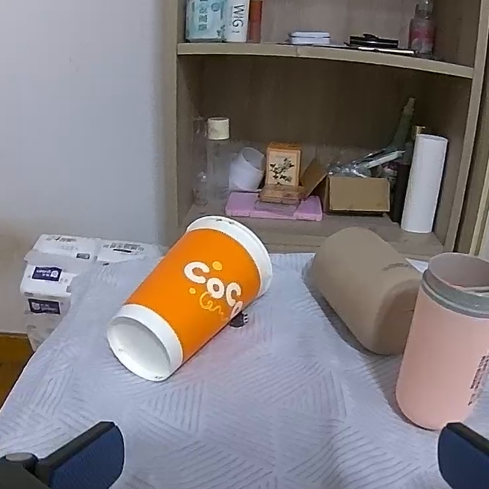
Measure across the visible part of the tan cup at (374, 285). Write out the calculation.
Actual size ≈ 7.2 cm
Opposite edges: (339, 319), (404, 258)
Size in pixels = √((404 − 339)² + (319 − 258)²) = 89 px
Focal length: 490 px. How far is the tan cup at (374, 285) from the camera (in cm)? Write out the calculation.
Depth = focal length × actual size ÷ size in pixels = 490 × 7.2 ÷ 89 = 39.6 cm
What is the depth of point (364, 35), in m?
0.81
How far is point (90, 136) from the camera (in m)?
1.07
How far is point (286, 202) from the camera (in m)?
0.88
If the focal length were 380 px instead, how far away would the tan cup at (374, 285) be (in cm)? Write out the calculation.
Depth = focal length × actual size ÷ size in pixels = 380 × 7.2 ÷ 89 = 30.7 cm
